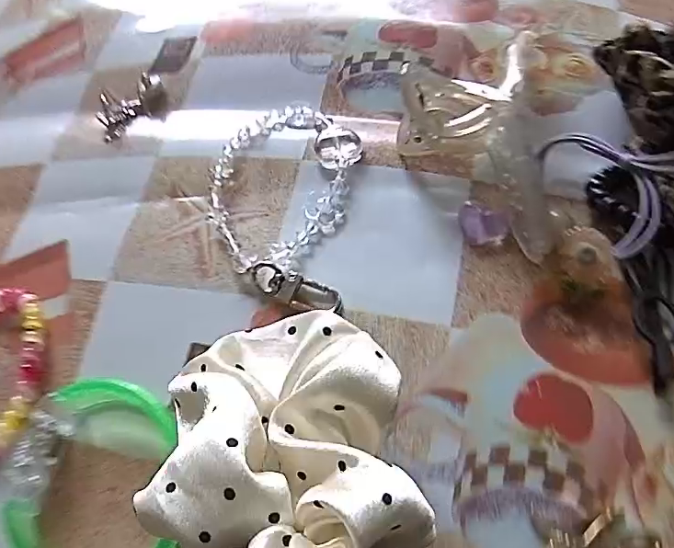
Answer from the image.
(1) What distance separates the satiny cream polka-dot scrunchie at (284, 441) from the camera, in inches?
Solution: 4.4 in
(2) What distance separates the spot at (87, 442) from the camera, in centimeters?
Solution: 18.2 cm
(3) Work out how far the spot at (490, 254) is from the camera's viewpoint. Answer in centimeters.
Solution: 19.4 cm
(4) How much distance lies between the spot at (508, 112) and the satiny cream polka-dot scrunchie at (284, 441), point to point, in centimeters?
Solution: 14.3 cm
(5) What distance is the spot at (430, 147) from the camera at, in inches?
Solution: 8.1 in
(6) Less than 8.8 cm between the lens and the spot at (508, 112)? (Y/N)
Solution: N
